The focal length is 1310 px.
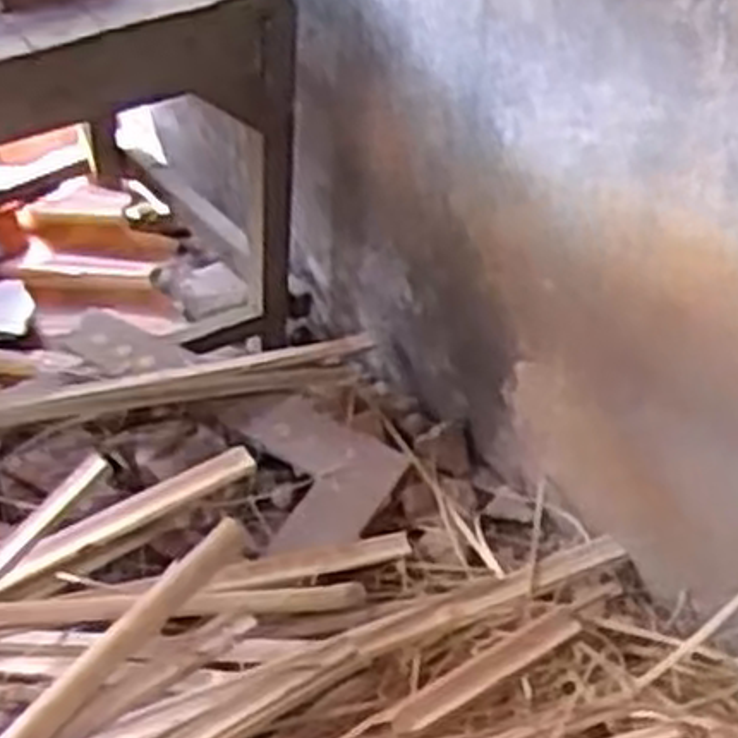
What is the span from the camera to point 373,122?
49.82 inches

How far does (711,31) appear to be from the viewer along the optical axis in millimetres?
896

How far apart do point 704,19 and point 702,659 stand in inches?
19.98

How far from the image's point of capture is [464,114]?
1135 mm

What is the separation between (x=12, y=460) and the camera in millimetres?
1253

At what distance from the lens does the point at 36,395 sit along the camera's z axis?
4.136 feet

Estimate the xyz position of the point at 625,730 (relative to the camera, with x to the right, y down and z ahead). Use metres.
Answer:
(0.202, 0.286, 1.033)

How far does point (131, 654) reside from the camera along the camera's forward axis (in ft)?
3.429

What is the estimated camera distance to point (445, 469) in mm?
1297

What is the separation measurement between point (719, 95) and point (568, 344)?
29.7 centimetres

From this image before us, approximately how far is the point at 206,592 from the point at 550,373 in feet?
1.186

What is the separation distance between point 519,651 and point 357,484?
23.0 centimetres

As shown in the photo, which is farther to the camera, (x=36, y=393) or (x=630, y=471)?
(x=36, y=393)

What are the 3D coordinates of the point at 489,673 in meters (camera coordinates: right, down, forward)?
(0.100, 0.252, 1.076)

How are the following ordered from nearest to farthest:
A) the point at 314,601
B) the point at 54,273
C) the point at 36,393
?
the point at 314,601 → the point at 36,393 → the point at 54,273

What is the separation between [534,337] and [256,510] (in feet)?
1.018

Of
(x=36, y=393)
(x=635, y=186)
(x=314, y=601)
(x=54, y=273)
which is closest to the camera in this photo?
(x=635, y=186)

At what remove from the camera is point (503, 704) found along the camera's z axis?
1.054m

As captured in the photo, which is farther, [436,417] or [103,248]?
[103,248]

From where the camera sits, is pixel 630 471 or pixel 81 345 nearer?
pixel 630 471

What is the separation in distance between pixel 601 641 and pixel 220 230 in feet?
2.449

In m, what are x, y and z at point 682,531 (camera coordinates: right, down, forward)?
(0.261, 0.136, 1.107)

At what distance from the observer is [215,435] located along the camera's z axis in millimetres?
1328
